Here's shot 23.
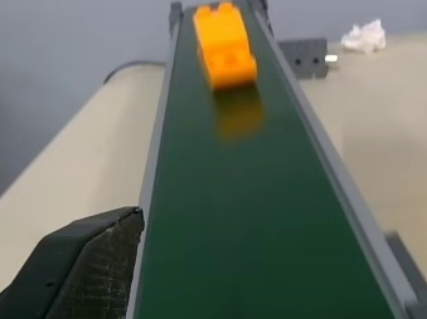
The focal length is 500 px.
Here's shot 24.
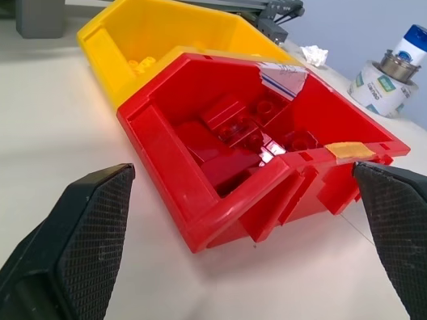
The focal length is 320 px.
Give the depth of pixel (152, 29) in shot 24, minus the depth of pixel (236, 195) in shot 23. 10.0 cm
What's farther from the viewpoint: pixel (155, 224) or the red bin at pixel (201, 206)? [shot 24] pixel (155, 224)
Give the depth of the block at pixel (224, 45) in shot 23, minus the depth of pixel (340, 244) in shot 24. 9.3 cm
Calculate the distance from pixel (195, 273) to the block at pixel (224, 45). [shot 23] 20.2 cm
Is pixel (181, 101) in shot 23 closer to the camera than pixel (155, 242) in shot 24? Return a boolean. false
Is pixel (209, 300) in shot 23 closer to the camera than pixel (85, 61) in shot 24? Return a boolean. true
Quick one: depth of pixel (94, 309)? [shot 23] 7.9 cm
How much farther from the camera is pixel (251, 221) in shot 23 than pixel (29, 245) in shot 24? 12.6 cm
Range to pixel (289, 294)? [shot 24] 18.8 cm
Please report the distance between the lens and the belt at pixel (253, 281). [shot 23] 15.7 cm
